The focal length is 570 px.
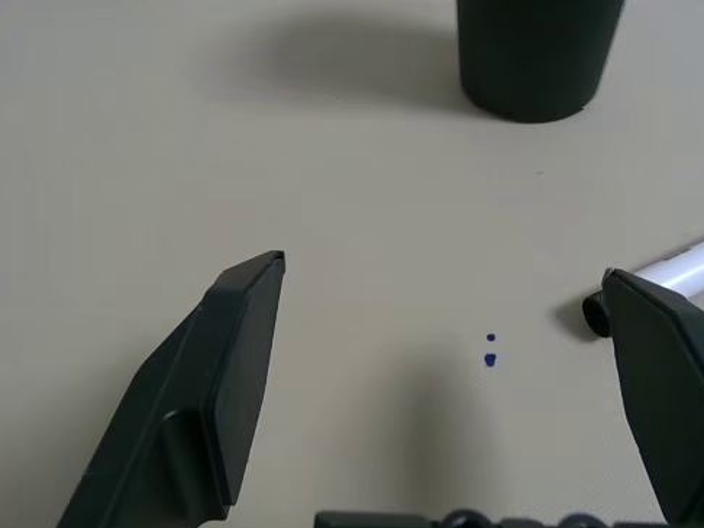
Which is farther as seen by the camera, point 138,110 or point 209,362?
point 138,110

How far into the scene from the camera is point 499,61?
8.77 inches

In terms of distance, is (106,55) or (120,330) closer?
(120,330)

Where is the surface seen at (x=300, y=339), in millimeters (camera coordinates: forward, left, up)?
(193, 17, -25)

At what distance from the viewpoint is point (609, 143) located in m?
0.225

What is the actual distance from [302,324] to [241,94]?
0.125m

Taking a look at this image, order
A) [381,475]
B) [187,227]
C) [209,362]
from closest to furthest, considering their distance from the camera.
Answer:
[209,362]
[381,475]
[187,227]

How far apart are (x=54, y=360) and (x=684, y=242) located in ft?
0.714

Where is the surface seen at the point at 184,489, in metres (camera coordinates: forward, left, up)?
(0.085, 0.024, -0.033)

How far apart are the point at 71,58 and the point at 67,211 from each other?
114 mm

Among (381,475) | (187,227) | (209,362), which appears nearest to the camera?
(209,362)

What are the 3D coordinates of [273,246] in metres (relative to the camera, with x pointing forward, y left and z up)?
(0.216, 0.029, 0.007)

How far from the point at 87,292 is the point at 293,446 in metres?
0.095

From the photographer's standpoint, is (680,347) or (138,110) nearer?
(680,347)

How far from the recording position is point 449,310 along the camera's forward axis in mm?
190

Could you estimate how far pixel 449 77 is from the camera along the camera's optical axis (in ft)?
0.853

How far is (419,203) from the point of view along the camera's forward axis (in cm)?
21.9

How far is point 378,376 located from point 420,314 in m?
0.026

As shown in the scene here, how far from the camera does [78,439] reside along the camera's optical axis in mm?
177

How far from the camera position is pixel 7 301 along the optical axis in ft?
0.693

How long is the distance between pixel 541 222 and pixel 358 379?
0.089 meters

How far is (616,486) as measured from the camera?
0.151m

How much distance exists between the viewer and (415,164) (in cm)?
23.3
